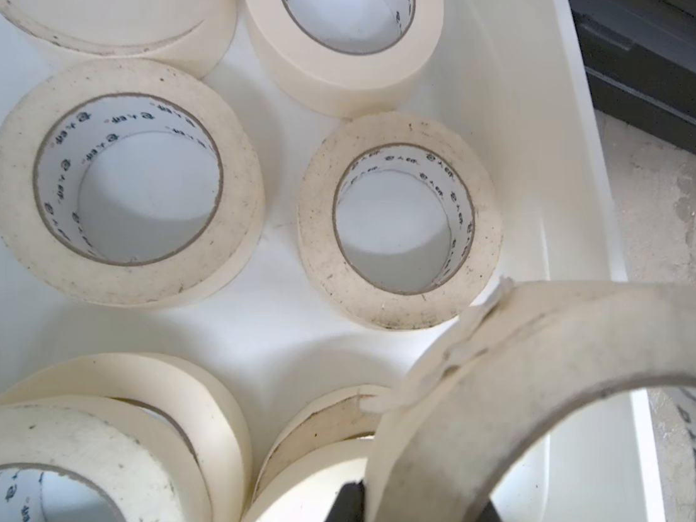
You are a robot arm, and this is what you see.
**Question:** Guess how far point column 239, row 179 is from the lens. Report lengths in cm.
**Answer:** 22.6 cm.

**Question:** Find the distance between point column 465, row 35 and the camera. Report lengths in cm.
**Answer:** 28.1 cm.

**Question:** Straight-line distance, point column 465, row 35 to point column 334, row 303, in cm?
**Answer:** 19.5 cm.

**Question:** Give the depth of point column 334, row 303 relative to the camera. Report lengths in cm.
**Answer:** 22.1 cm.

**Question:** point column 578, row 101 further than 11 cm from cam
(Y/N)
**Answer:** Y.

**Question:** Point column 130, row 413 or point column 60, row 356, which one's closer?
**Answer:** Point column 130, row 413.

